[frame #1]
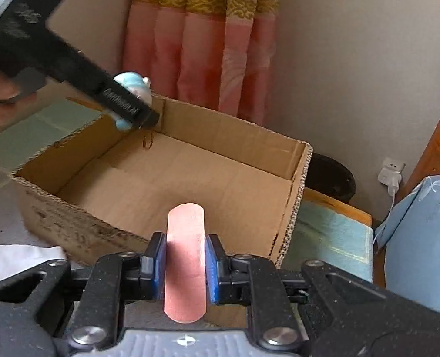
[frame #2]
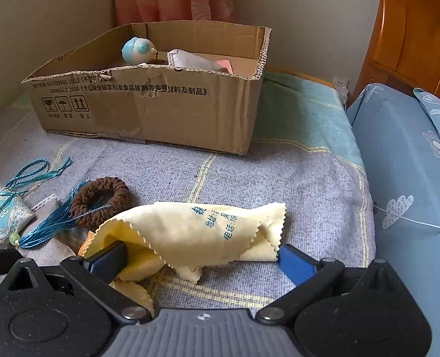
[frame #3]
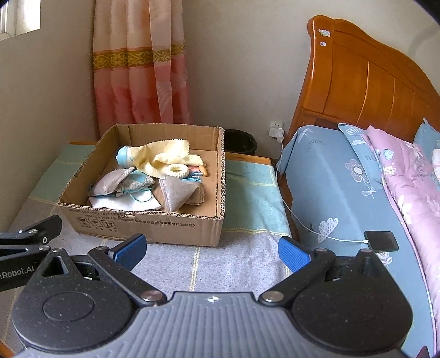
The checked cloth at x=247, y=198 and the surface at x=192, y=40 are 89.0 centimetres apart.
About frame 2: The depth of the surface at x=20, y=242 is 11.1 centimetres.
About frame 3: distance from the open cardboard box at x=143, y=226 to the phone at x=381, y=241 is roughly 65.8 centimetres
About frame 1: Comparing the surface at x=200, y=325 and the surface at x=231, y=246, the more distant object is the surface at x=231, y=246.
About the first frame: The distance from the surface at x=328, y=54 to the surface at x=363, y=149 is 36.3 centimetres.
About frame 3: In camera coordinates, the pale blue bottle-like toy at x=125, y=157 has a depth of 36.8 centimetres.
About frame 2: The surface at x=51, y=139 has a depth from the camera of 22.1 centimetres.
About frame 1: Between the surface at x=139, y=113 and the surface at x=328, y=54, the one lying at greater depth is the surface at x=328, y=54.
